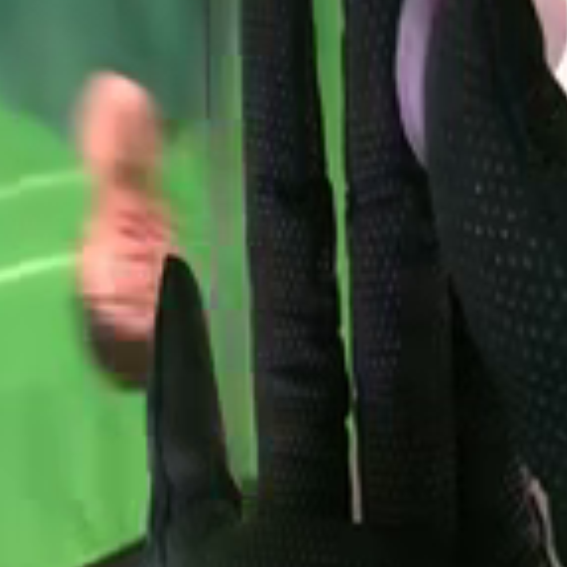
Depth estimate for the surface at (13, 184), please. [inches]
45.6 inches.
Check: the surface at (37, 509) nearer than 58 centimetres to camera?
no
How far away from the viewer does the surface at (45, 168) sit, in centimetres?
It's about 117.8 centimetres away.
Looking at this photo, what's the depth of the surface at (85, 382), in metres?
1.323 metres or so.
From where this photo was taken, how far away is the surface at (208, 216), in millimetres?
About 1337 millimetres.
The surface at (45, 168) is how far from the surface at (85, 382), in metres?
Approximately 0.347 metres.
